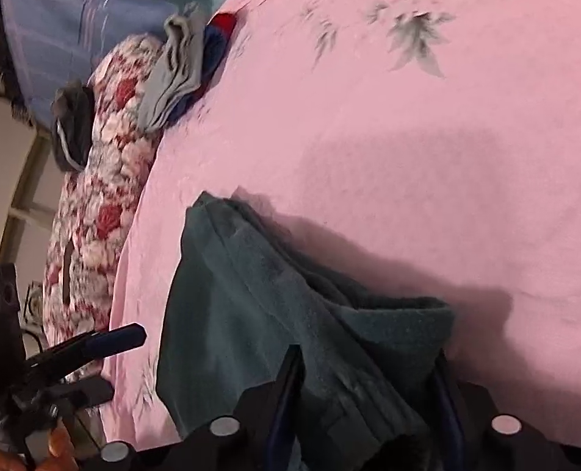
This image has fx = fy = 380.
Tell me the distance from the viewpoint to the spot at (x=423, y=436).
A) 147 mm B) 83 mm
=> B
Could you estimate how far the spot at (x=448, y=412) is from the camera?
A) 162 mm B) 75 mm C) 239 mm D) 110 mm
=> B
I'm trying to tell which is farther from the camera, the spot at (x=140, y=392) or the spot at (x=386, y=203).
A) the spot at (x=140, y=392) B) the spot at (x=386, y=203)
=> A
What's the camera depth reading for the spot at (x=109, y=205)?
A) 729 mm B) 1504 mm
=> A
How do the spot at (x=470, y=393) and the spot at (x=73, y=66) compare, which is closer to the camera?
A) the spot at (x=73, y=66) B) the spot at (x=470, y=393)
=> B
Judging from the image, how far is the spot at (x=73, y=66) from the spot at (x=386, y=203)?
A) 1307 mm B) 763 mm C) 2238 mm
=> A
